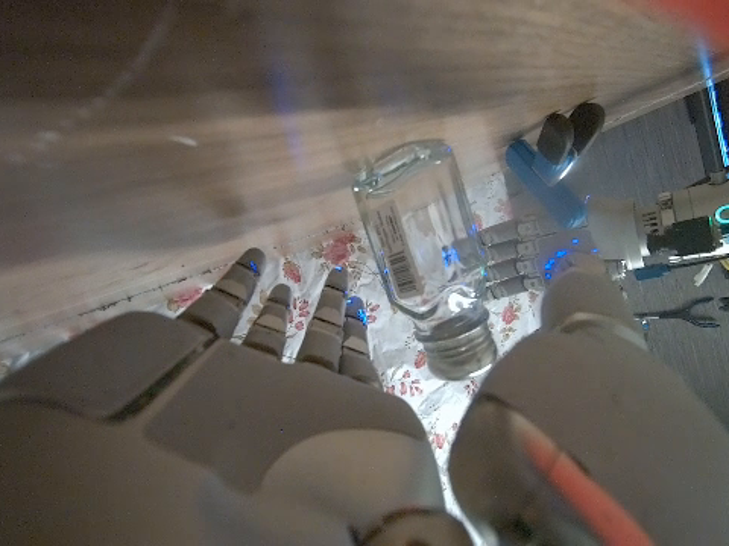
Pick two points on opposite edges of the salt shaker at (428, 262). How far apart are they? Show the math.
Actual size ≈ 4.8 cm
Opposite edges: (381, 278), (483, 244)
Size in the image = √((483 − 381)² + (278 − 244)²) = 108 px
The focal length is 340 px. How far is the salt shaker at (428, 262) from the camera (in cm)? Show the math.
Distance from the camera = focal length × actual size / size in the image = 340 × 4.8 / 108 = 15.1 cm
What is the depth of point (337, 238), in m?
0.715
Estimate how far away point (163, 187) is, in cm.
8.2
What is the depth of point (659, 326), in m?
1.596
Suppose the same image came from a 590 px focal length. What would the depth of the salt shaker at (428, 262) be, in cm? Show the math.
Distance from the camera = focal length × actual size / size in the image = 590 × 4.8 / 108 = 26.2 cm
